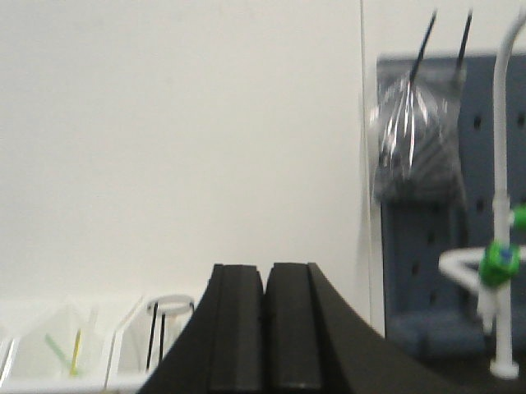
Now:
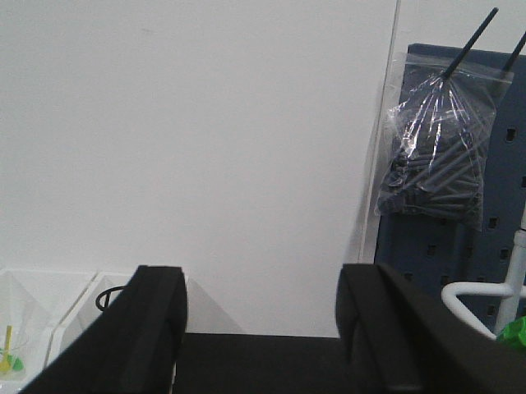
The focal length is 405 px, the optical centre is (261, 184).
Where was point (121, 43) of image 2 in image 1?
[149, 87]
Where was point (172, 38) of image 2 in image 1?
[188, 78]
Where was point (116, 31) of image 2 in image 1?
[144, 79]
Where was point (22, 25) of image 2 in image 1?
[72, 84]
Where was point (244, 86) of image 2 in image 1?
[249, 107]
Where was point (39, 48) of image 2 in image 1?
[86, 100]
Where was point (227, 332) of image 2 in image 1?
hidden
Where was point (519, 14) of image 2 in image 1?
[462, 19]
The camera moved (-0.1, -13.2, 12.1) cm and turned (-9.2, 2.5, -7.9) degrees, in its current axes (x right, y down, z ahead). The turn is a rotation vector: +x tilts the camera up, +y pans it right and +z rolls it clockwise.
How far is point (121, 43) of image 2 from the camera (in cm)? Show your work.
Same point in image 1: (149, 87)
Lens distortion: small
Without the rotation = (149, 87) rotated by (9.2, -2.5, 7.9) degrees = (143, -4)
Disparity in y = -4 − 43 = -47 px
Pixels from centre = -4 − 184 = -188 px
Depth = (focal length × move down − pixels from centre × move ahead) ÷ disparity = (405 × (-13.2) − (-188) × 12.1) ÷ (-47) = (-5346 − (-2274.8)) ÷ (-47) = -3071.2 ÷ (-47) = 65.3 cm
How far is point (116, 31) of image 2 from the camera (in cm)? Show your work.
Same point in image 1: (144, 79)
Lens distortion: small
Without the rotation = (144, 79) rotated by (9.2, -2.5, 7.9) degrees = (138, -14)
Disparity in y = -14 − 31 = -45 px
Pixels from centre = -14 − 184 = -198 px
Depth = (focal length × move down − pixels from centre × move ahead) ÷ disparity = (405 × (-13.2) − (-198) × 12.1) ÷ (-45) = (-5346 − (-2395.8)) ÷ (-45) = -2950.2 ÷ (-45) = 65.6 cm
